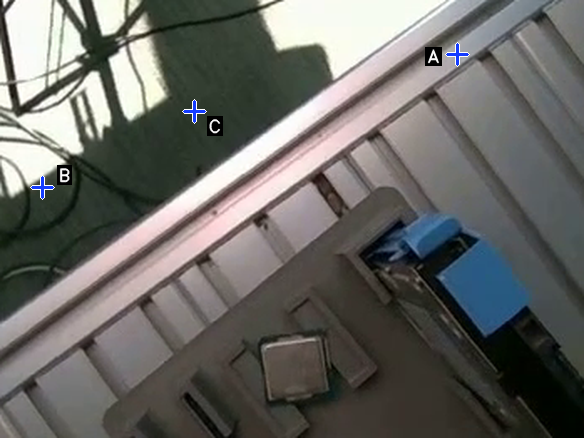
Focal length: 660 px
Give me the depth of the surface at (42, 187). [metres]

1.24 m.

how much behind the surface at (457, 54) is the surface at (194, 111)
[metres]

0.86 m.

